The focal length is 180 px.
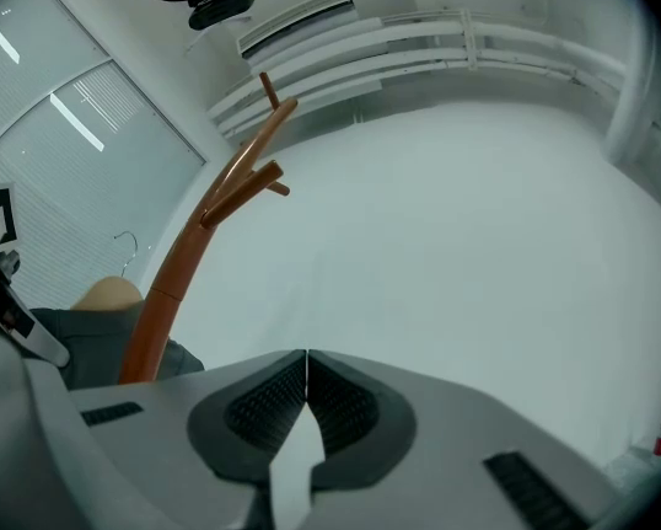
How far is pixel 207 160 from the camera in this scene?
3.168 feet

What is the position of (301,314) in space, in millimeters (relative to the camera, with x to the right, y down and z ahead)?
(-89, 155, 569)

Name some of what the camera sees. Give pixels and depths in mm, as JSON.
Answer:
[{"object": "coat rack", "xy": [189, 256], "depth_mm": 132}]

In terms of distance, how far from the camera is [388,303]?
50.6cm

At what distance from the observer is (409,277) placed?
52.1 centimetres

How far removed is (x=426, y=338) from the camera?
1.425 ft

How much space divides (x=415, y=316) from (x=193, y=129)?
1.545 meters

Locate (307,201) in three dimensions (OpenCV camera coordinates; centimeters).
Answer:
(-10.0, -29.0, 80.8)

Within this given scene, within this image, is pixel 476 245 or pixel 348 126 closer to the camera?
pixel 476 245

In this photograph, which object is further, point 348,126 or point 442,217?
point 348,126

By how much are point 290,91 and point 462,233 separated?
3.963 ft

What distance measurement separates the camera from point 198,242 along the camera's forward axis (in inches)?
5.48

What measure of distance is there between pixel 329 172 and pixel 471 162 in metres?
0.637

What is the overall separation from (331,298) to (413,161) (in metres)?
0.679

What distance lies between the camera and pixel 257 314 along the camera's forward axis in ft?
2.019

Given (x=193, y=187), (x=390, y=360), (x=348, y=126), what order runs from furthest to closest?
(x=348, y=126), (x=193, y=187), (x=390, y=360)

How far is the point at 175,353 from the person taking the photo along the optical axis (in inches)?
9.53

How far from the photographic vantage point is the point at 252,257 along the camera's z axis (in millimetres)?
753
